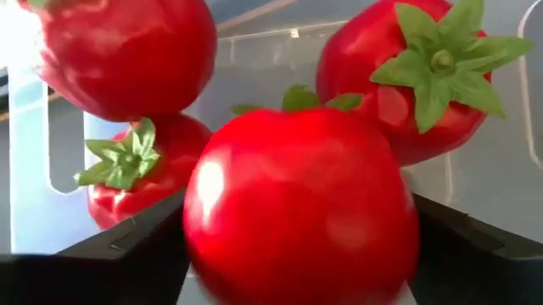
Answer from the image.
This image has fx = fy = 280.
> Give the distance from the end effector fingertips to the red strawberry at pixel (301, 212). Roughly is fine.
2 inches.
